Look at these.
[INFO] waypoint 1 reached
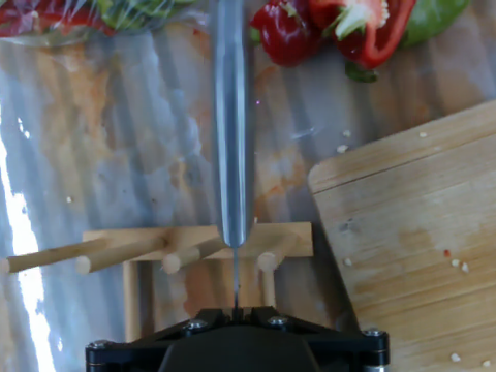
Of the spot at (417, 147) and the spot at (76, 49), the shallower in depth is the spot at (417, 147).
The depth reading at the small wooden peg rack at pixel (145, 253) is 30.3 cm.
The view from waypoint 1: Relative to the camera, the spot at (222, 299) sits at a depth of 31.4 cm.
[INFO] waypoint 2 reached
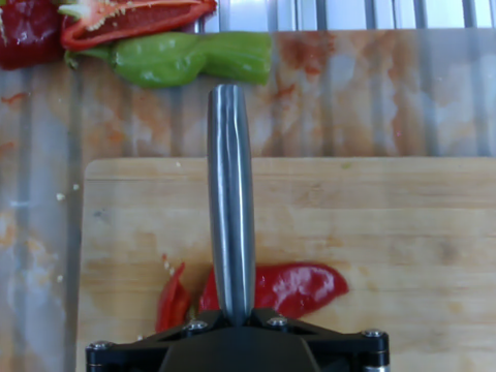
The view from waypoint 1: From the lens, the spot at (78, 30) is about 31.6 cm away.
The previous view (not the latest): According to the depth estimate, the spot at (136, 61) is 33.4 cm from the camera.
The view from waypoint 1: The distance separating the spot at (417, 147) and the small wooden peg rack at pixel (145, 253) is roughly 18.1 cm.
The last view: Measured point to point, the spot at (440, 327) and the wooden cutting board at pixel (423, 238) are 6.4 cm apart.
